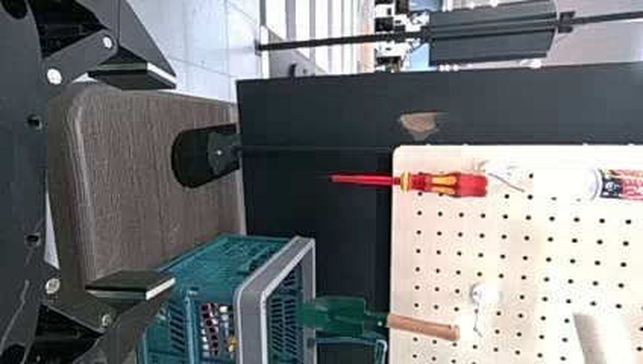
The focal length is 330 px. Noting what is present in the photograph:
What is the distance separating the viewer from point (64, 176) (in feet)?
1.022

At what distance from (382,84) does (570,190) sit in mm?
291

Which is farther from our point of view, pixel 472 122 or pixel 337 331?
pixel 472 122

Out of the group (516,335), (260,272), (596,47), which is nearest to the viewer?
(260,272)

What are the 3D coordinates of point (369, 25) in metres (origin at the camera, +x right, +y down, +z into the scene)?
(0.423, -1.396, 2.923)

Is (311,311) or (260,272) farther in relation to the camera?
(311,311)

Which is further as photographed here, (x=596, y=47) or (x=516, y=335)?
(x=596, y=47)

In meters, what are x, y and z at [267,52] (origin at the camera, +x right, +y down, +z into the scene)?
(-0.233, -0.553, 1.407)

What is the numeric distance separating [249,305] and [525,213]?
382mm

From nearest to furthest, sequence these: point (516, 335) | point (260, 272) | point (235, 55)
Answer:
1. point (260, 272)
2. point (516, 335)
3. point (235, 55)

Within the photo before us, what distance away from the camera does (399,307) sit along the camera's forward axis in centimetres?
51.0

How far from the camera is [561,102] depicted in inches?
18.21

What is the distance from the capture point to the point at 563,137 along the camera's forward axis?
465 mm

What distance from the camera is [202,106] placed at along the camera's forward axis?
1.625 feet

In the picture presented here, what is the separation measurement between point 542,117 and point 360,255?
1.131 ft

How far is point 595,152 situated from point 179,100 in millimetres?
554

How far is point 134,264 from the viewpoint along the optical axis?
37.4 cm

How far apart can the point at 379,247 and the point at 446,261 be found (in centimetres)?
10.7

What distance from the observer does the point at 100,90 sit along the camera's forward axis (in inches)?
13.19

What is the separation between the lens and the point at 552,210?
17.29 inches

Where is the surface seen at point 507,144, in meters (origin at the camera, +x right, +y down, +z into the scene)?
(0.273, -0.053, 0.481)

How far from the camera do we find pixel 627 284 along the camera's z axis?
43.0 cm

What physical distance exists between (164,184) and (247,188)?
18.5cm
